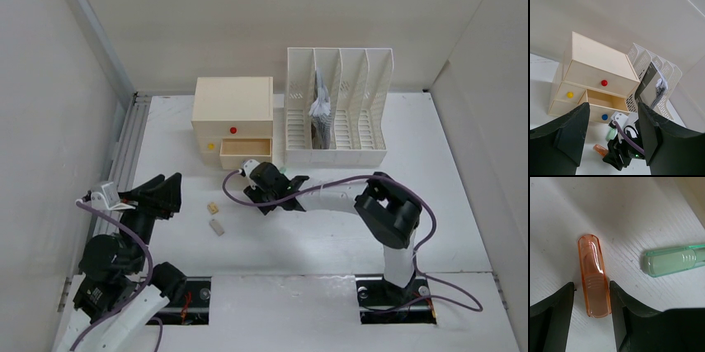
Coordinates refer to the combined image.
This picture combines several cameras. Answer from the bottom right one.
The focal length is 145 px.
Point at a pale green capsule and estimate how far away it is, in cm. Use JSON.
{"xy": [676, 260], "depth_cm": 14.1}
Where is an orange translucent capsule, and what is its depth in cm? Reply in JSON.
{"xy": [593, 281], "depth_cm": 14.4}
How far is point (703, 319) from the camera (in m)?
0.03
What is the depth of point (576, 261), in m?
0.15
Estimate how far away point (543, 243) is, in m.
0.14
